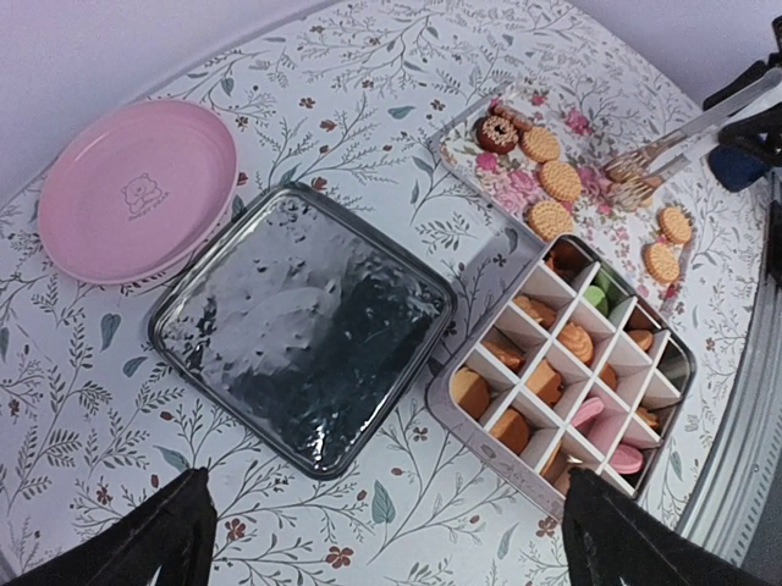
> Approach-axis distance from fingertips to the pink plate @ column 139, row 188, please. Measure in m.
Roughly 0.27 metres ahead of the tips.
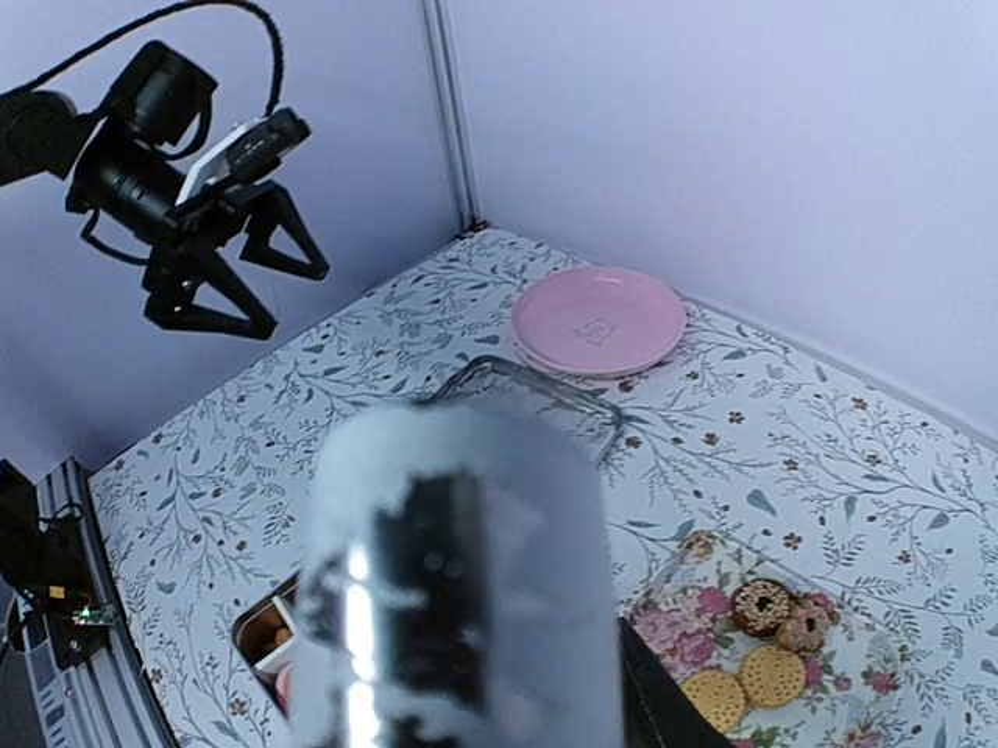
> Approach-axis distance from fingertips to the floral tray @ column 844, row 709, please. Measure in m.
Roughly 0.07 metres ahead of the tips.
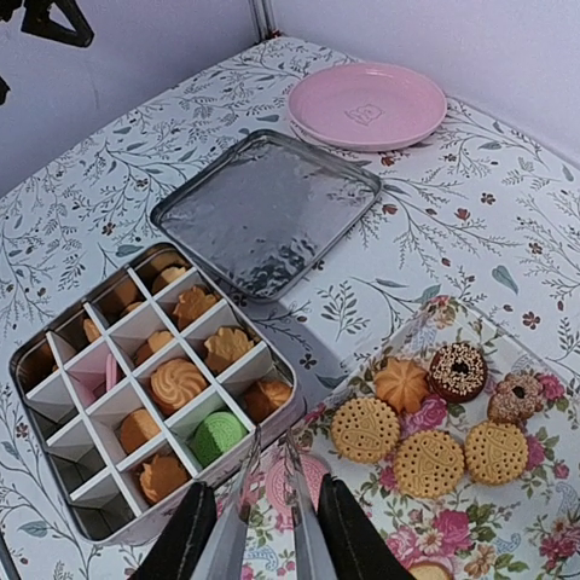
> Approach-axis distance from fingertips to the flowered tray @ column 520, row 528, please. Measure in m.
Roughly 0.06 metres ahead of the tips.
